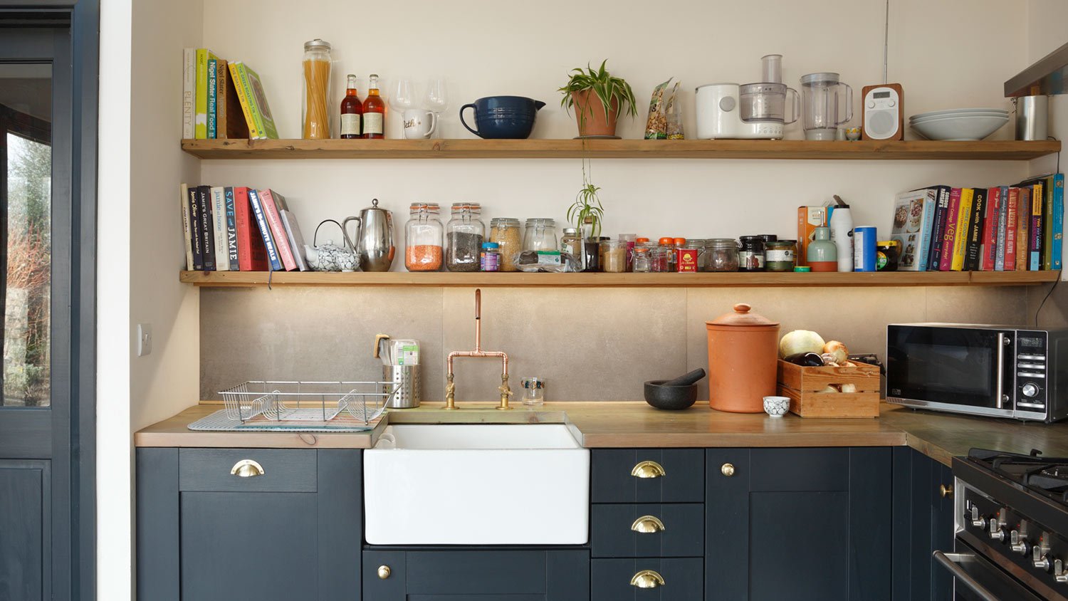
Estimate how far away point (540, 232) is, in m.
2.742
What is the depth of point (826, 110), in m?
2.748
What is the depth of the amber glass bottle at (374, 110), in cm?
271.3
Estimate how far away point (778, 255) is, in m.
2.697
